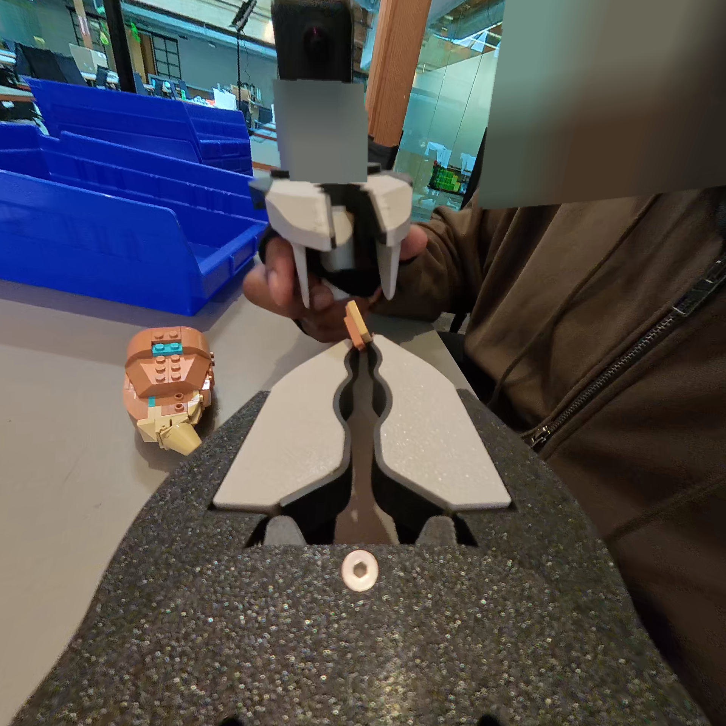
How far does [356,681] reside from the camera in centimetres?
3.9

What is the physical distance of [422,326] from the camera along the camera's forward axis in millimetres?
392

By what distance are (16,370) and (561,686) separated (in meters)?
0.319

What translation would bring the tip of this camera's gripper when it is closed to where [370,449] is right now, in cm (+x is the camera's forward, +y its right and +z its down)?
(7.7, 0.6, 7.2)

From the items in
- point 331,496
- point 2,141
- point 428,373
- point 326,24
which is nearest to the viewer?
point 331,496

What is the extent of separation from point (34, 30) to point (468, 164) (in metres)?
6.400

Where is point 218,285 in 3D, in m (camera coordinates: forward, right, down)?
(0.307, -0.145, -0.078)

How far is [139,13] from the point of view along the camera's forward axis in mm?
4665

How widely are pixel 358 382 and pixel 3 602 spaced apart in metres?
0.224

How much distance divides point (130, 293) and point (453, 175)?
462.8 cm

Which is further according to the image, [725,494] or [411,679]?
[725,494]

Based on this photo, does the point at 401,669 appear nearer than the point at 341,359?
Yes

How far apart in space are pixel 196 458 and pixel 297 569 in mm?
39

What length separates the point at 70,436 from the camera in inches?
7.19

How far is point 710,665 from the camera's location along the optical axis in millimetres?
137

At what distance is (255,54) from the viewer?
16.345 ft

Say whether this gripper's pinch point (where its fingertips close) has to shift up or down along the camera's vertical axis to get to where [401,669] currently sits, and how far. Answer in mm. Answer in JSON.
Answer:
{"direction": "down", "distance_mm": 50}

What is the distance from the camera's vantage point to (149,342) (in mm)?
189

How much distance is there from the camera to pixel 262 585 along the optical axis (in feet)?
0.157

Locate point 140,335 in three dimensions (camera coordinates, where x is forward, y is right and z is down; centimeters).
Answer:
(19.6, -14.4, -1.8)

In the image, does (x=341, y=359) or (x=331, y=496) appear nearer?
(x=331, y=496)

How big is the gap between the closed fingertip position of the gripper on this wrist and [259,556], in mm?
103

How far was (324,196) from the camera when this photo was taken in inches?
4.71

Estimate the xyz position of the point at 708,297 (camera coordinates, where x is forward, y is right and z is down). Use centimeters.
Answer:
(16.3, 18.6, -3.5)

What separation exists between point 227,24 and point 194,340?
23.425ft

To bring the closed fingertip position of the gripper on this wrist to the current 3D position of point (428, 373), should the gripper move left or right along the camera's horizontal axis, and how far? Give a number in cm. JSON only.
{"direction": "right", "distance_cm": 2.3}

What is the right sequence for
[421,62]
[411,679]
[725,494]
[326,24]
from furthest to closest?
[421,62] → [326,24] → [725,494] → [411,679]
